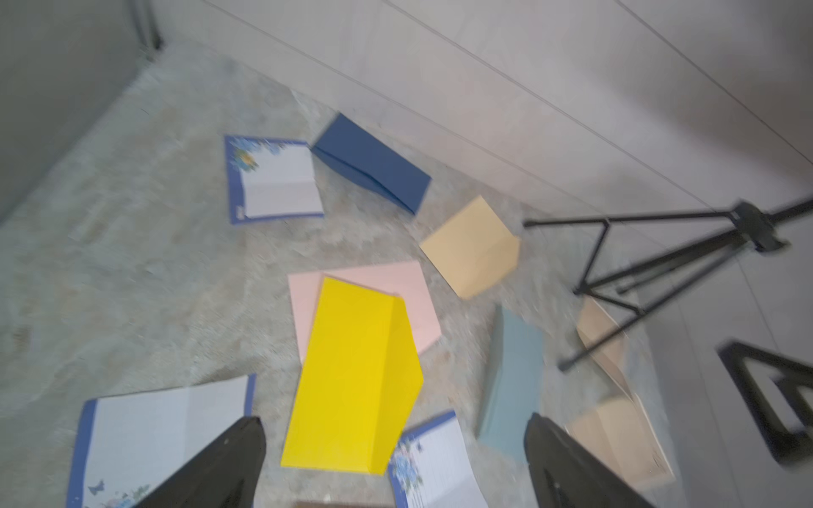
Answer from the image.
Right now, the yellow envelope at pixel (352, 374) is 303 millimetres from the gripper tips.
